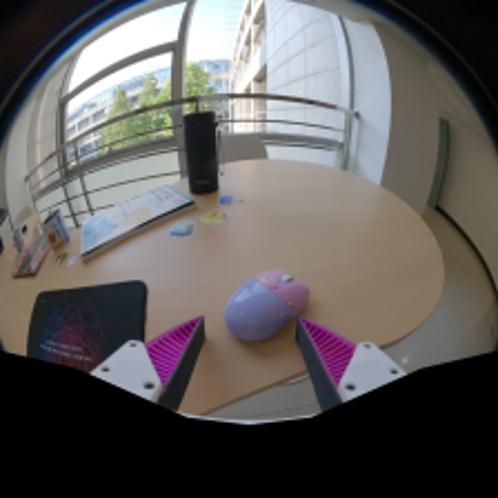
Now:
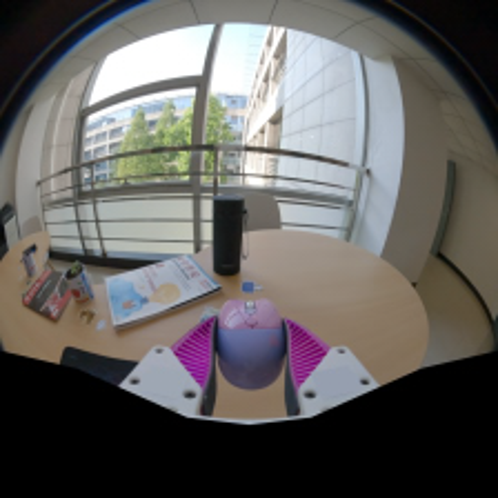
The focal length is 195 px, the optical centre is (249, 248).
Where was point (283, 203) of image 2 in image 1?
[272, 145]
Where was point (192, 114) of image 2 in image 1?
[171, 77]
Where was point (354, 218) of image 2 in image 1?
[347, 160]
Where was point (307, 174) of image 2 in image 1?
[294, 117]
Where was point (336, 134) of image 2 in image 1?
[322, 82]
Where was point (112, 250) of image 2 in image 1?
hidden
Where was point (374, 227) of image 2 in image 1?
[368, 168]
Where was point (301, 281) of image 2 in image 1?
[287, 194]
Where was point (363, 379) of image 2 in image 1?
on the gripper
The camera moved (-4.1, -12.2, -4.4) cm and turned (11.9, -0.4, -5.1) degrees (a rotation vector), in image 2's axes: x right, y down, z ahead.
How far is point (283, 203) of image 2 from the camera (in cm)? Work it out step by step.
Match in image 1: (272, 145)
Lens distortion: too large to triangulate
Estimated depth ≈ 175.2 cm
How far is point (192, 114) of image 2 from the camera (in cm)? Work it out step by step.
Match in image 1: (171, 77)
Lens distortion: too large to triangulate
Estimated depth ≈ 132.3 cm
